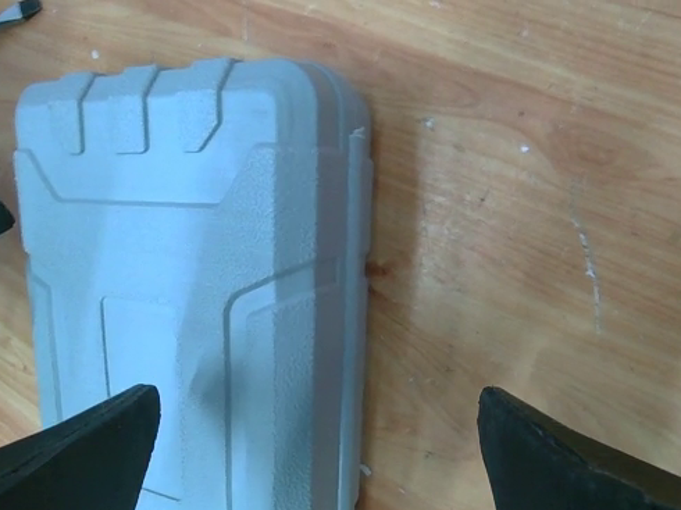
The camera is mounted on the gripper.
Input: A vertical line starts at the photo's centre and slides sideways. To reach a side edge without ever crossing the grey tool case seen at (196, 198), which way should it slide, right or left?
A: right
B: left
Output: A
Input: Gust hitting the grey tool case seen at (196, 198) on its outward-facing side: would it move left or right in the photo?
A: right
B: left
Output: A
